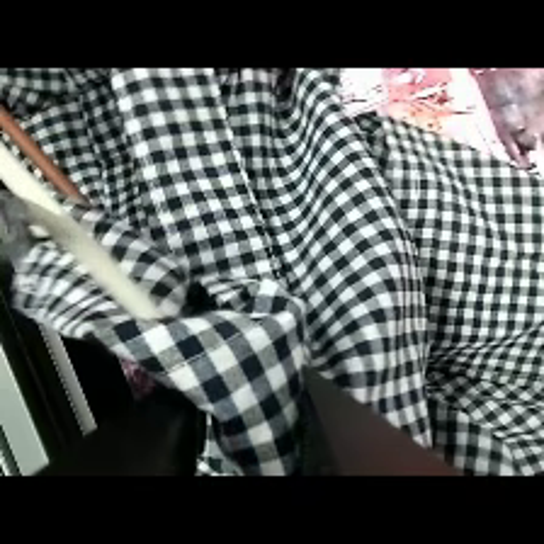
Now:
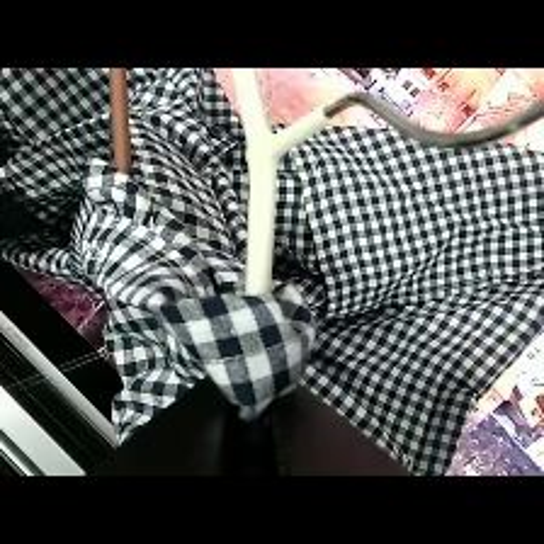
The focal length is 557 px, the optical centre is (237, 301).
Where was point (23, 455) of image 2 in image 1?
out of view
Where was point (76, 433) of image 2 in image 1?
[34, 362]
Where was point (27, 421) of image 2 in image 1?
out of view
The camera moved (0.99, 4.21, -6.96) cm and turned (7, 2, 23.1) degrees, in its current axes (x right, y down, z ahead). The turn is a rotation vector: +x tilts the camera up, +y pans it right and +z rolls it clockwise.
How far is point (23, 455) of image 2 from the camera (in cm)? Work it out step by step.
Match in image 1: out of view, so can't triangulate
Estimated depth ~ 46.6 cm
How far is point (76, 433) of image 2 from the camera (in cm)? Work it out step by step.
Match in image 1: (34, 362)
Lens distortion: small
Without the rotation = (34, 362) rotated by (-7, -2, -23.1) degrees = (62, 514)
Shift in y = 514 - 433 = 81 px
Pixels from centre = 514 - 301 = 213 px
Depth = (focal length * move down - pixels from centre * move ahead) / shift = (557 * 4.21 - 213 * (-6.96)) / 81 = (2344.97 - (-1482.48)) / 81 = 3827.45 / 81 = 47.3 cm
